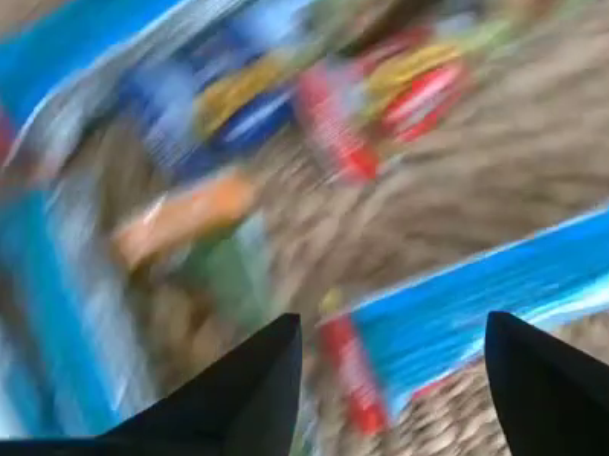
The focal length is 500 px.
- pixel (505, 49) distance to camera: 7.2 inches
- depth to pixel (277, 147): 6.6 inches
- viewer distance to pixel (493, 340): 3.7 inches
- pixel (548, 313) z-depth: 5.9 inches
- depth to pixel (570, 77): 7.2 inches
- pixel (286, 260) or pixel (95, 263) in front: pixel (95, 263)
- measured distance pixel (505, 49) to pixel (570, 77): 1.1 inches
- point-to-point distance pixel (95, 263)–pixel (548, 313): 5.3 inches
